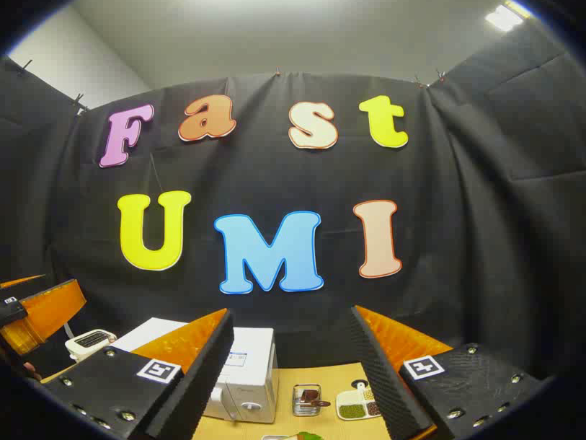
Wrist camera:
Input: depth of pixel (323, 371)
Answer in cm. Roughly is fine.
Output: It's 64 cm away.
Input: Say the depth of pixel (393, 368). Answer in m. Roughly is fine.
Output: About 0.07 m from the camera.
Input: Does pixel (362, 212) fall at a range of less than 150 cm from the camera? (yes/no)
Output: yes
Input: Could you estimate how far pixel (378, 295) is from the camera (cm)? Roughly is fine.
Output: 76 cm or so.
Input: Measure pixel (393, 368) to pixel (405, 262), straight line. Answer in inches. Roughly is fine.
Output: Looks like 32 in.
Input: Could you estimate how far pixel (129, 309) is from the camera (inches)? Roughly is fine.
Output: Estimated at 26 in.
